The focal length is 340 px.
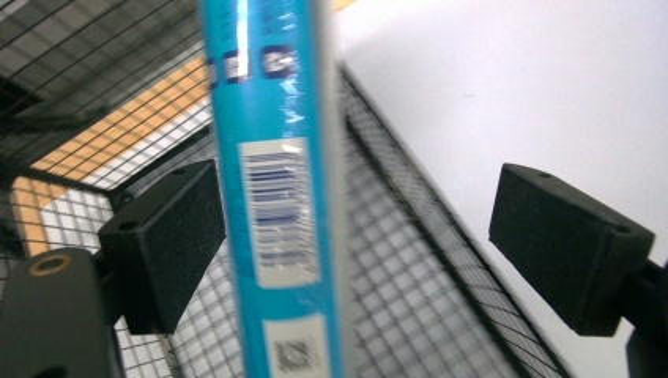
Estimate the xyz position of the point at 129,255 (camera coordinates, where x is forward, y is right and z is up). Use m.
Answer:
(0.066, -0.040, -0.013)

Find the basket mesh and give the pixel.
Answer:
[426,292]

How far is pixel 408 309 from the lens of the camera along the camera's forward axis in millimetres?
232

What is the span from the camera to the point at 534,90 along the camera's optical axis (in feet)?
0.82

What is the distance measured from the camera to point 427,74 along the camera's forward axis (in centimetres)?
26.6

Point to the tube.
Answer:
(276, 197)

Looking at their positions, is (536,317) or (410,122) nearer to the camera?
(536,317)

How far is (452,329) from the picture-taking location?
0.23 meters

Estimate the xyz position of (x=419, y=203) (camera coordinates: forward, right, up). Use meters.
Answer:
(0.239, 0.060, -0.010)

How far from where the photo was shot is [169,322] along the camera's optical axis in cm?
7.3

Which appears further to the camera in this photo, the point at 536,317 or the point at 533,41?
the point at 533,41

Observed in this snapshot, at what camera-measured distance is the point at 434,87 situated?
0.26 metres

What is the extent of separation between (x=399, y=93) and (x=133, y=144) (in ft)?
0.72

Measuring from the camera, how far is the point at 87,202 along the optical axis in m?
0.28

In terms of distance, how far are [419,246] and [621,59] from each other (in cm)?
20.1

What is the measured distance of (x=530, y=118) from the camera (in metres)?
0.25

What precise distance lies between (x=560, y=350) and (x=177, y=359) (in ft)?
0.83

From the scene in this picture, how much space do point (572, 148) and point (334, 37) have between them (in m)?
0.20
